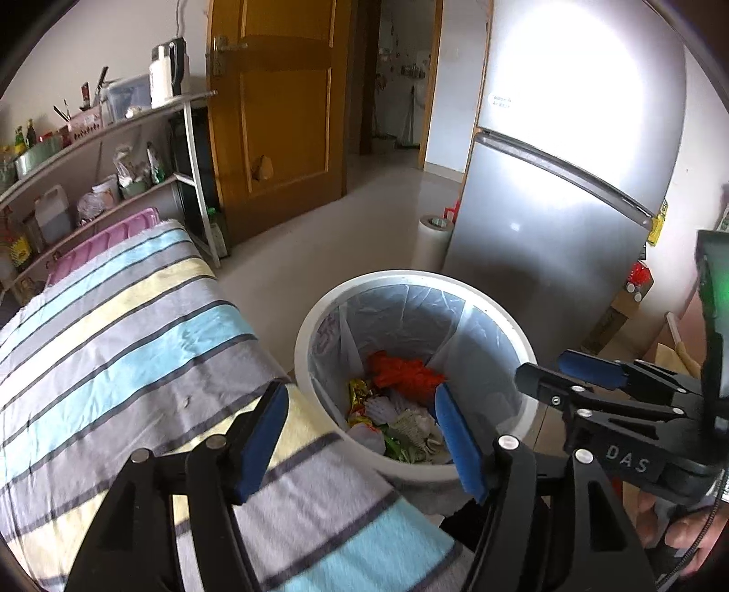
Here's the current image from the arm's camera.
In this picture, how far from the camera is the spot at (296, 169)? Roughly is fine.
49 inches.

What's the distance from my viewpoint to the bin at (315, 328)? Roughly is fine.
11 inches.

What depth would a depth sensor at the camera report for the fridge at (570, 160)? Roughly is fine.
16 inches.

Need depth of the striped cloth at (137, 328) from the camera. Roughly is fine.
8 inches.

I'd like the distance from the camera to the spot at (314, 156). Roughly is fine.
51 inches.

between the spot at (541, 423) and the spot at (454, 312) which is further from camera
The spot at (541, 423).

